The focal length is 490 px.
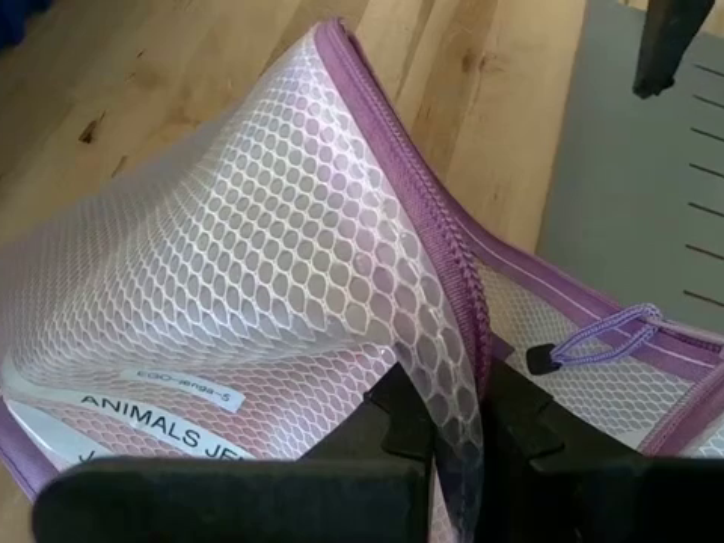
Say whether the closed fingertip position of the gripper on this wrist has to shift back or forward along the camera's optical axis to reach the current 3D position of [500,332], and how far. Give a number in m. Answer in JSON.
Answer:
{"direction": "forward", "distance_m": 0.135}

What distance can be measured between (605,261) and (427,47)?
0.619ft

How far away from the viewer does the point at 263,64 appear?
12.61 inches

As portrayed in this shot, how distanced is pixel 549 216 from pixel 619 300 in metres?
0.064

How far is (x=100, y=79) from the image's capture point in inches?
12.04

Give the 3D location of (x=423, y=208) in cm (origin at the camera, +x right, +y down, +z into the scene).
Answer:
(1.1, -1.1, 8.8)

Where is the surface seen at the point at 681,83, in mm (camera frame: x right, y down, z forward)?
(237, -140, 348)

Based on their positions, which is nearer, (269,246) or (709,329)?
(269,246)

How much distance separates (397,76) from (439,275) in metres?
0.276

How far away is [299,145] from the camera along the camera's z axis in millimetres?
108

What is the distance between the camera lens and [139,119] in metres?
0.296

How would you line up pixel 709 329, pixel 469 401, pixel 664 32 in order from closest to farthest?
pixel 469 401 → pixel 664 32 → pixel 709 329

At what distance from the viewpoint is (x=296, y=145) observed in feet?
0.356

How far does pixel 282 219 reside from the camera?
105mm

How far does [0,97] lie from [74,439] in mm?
217

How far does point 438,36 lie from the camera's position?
344mm

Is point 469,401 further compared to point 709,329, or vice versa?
point 709,329

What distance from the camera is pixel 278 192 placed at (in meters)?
0.108

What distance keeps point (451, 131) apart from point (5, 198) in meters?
0.254

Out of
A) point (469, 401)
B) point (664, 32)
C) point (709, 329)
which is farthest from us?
point (709, 329)

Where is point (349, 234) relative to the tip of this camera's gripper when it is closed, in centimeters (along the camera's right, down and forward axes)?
(-2.0, -2.8, -1.5)

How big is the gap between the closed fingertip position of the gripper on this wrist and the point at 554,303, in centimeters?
16.5

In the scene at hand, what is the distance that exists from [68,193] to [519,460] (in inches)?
11.25

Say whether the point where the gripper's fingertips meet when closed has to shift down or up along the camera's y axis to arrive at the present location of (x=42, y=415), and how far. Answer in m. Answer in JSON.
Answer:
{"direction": "down", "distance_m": 0.036}

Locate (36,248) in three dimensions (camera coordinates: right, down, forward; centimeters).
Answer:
(-15.5, -1.1, 24.3)

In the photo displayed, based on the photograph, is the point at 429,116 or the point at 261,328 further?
the point at 429,116

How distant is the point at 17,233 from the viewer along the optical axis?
10.32 inches
